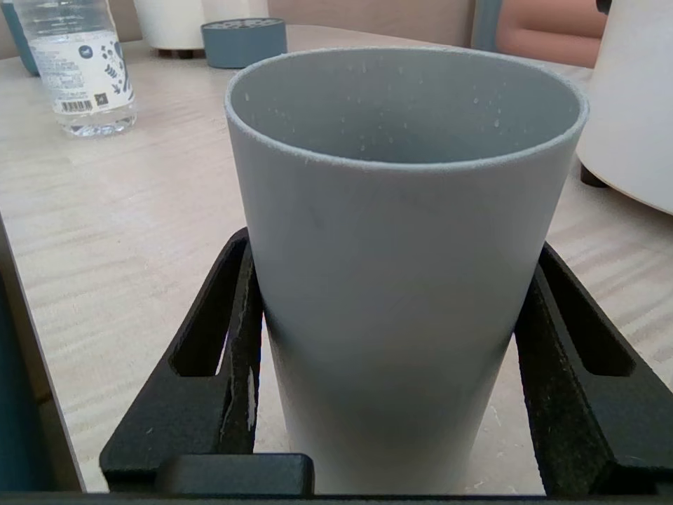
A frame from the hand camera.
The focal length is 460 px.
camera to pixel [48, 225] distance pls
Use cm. Roughly 28.0 centimetres.
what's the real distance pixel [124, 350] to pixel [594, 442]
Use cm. They're about 17.3 centimetres apart.
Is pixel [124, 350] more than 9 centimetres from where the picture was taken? yes
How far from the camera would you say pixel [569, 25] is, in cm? About 119.8 centimetres.
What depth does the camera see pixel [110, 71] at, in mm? I'd say 414 millimetres.
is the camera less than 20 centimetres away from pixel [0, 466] no
